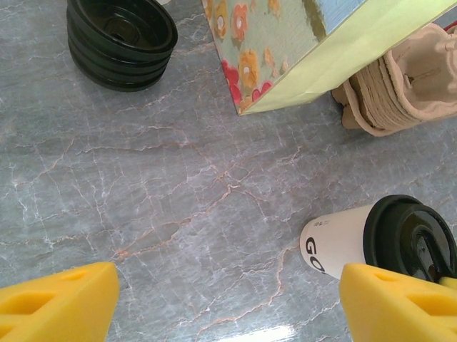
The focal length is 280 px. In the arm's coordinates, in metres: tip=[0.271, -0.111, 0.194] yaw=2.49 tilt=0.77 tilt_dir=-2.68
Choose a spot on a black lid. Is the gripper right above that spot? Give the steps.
Black lid: pixel (408, 240)
Spot straight below the gripper: (151, 250)
Gap right in the image ≈ 0.156 m
Gap up in the image ≈ 0.008 m
Image right, in the arm's axes = (cos(yaw), sin(yaw)) = (cos(2.49), sin(2.49)) = (-0.795, 0.606)
Image up, in the arm's axes = (-sin(yaw), cos(yaw)) = (-0.606, -0.795)
Move = gap right · image right + gap up · image up = 0.156 · (-0.795, 0.606) + 0.008 · (-0.606, -0.795) = (-0.129, 0.088) m
New position = tip + move = (0.271, -0.111) + (-0.129, 0.088) = (0.142, -0.023) m
Distance to move = √((-0.129)² + 0.088²) = 0.156 m
Lined up (within 0.02 m)? 0.156 ≥ 0.02, so no
